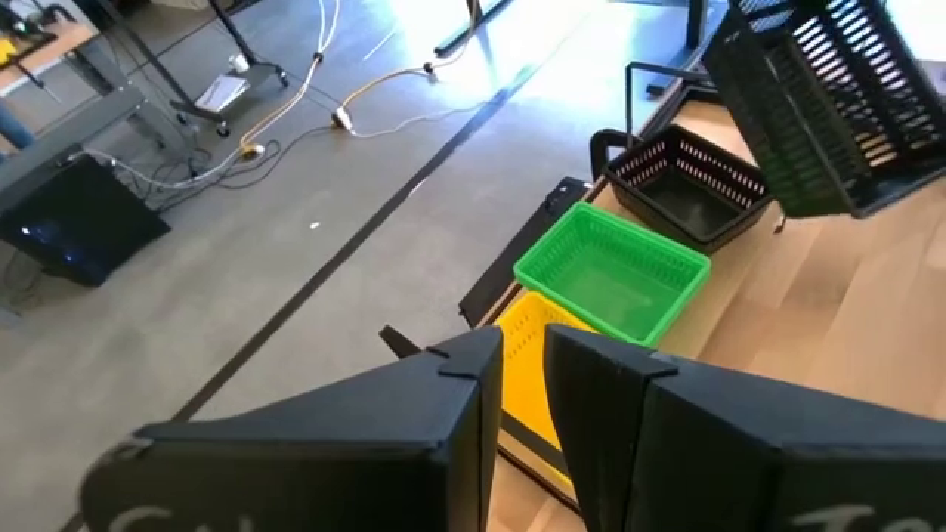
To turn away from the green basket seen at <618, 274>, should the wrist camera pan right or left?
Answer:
left
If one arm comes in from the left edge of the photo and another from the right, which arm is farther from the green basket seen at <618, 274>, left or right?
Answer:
left
